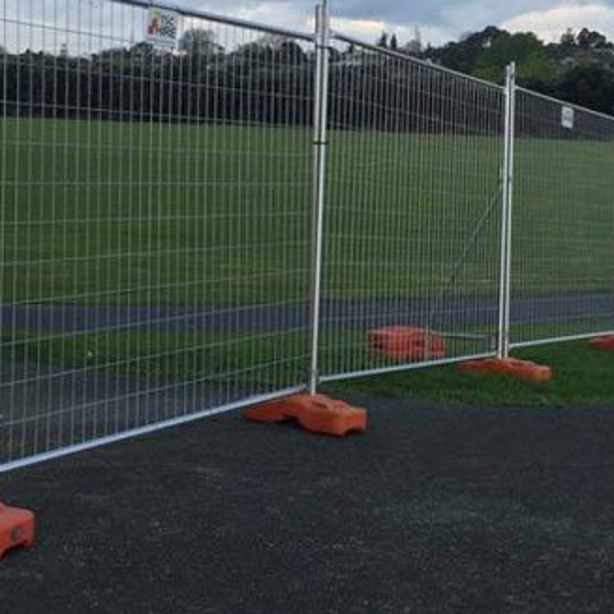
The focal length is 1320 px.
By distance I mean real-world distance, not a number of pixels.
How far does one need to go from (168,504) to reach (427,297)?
3.60 m

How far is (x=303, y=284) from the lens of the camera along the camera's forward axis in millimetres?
7765

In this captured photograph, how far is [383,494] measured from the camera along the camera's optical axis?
6549mm

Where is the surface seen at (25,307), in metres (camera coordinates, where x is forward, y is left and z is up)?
(6.06, 1.27, 0.00)

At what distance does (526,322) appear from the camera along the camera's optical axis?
10797 mm

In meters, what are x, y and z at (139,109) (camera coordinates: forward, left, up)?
(6.15, 0.78, 0.92)

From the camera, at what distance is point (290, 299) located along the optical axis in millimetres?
7743

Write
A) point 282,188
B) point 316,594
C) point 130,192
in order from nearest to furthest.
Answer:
point 316,594, point 130,192, point 282,188

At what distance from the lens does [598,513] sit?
20.7 ft

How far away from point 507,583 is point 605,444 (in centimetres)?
273

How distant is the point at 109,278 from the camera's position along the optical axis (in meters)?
6.24

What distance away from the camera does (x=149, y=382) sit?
22.0 ft

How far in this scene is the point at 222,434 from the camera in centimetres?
763

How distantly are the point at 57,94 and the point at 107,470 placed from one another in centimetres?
206

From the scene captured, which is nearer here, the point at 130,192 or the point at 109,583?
the point at 109,583

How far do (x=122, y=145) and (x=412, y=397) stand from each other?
11.8 feet

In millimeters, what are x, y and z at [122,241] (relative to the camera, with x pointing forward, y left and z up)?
(6154, 851, 306)

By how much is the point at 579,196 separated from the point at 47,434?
6717 mm

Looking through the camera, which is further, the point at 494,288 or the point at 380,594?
the point at 494,288

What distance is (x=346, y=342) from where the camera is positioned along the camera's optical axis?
28.0 ft

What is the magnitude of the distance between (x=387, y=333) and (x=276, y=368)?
4.89 ft

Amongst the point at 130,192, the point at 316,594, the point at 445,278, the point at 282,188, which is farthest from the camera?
the point at 445,278
